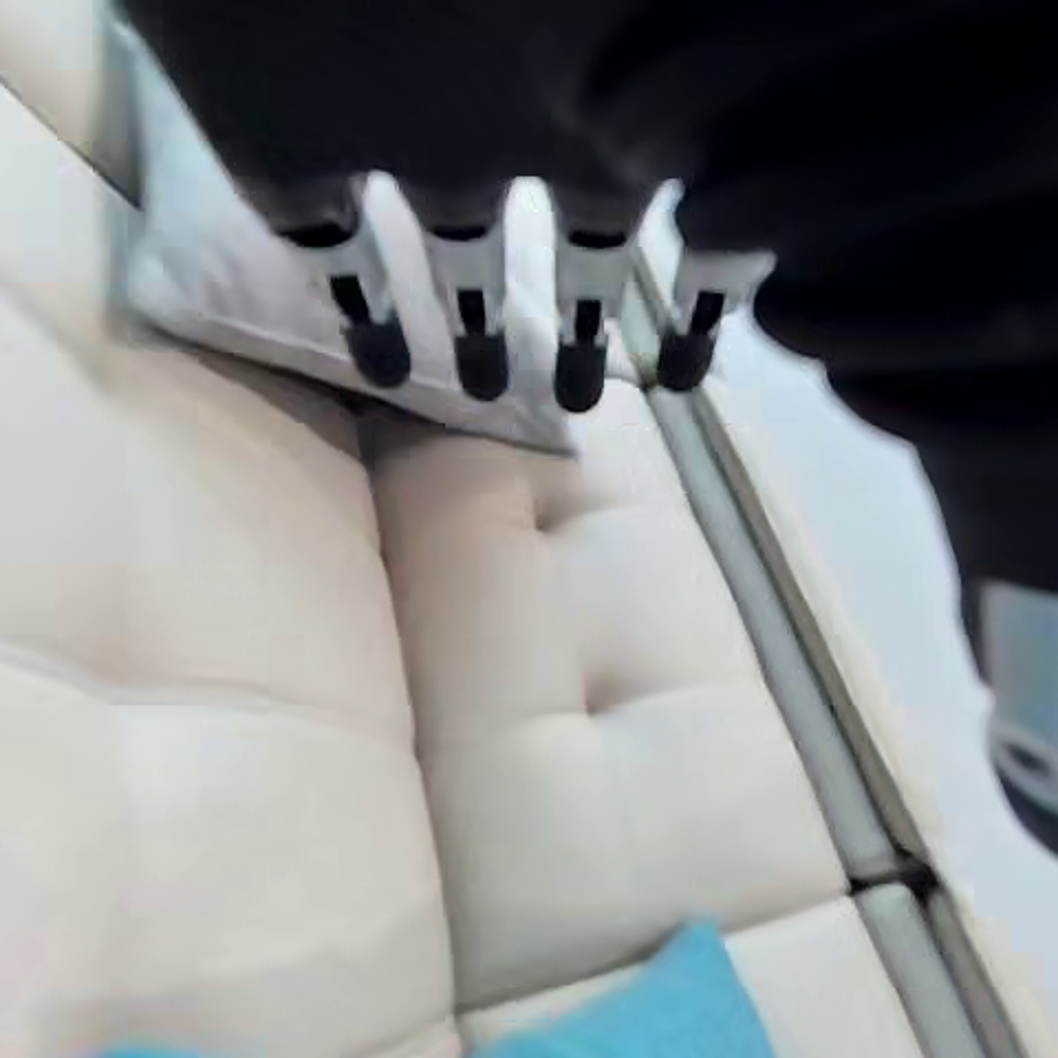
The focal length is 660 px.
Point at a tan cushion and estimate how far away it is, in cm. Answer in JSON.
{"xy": [618, 783], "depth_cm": 55.4}
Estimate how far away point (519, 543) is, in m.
0.662
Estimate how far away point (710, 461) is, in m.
0.819
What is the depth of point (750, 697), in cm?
64.3
